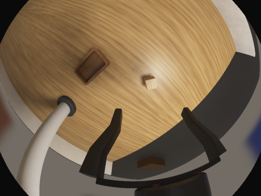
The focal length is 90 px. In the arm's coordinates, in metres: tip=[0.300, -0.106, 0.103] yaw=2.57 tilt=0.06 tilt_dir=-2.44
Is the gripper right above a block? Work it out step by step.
Block: at (150, 83)
Where the gripper would land: (142, 81)
Gap right in the image ≈ 0.016 m
Gap up in the image ≈ 0.004 m
Image right, in the arm's axes = (cos(yaw), sin(yaw)) = (cos(2.57), sin(2.57)) = (-0.841, 0.541)
Image up, in the arm's axes = (-sin(yaw), cos(yaw)) = (-0.541, -0.841)
Move = gap right × image right + gap up × image up = 0.016 × (-0.841, 0.541) + 0.004 × (-0.541, -0.841) = (-0.016, 0.005) m
Goal = tip + move = (0.300, -0.106) + (-0.016, 0.005) = (0.284, -0.101) m
Length of the move = √((-0.016)² + 0.005²) = 0.017 m
Lined up (within 0.02 m)? 0.017 < 0.02, so yes
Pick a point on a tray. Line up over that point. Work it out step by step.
Tray: at (91, 66)
Where the gripper would land: (142, 81)
Gap right in the image ≈ -0.146 m
Gap up in the image ≈ 0.051 m
Image right, in the arm's axes = (cos(yaw), sin(yaw)) = (cos(2.57), sin(2.57)) = (-0.841, 0.541)
Image up, in the arm's axes = (-sin(yaw), cos(yaw)) = (-0.541, -0.841)
Move = gap right × image right + gap up × image up = -0.146 × (-0.841, 0.541) + 0.051 × (-0.541, -0.841) = (0.095, -0.122) m
Goal = tip + move = (0.300, -0.106) + (0.095, -0.122) = (0.395, -0.228) m
Length of the move = √(0.095² + (-0.122)²) = 0.155 m
Already lined up (within 0.02 m)? 0.155 ≥ 0.02, so no
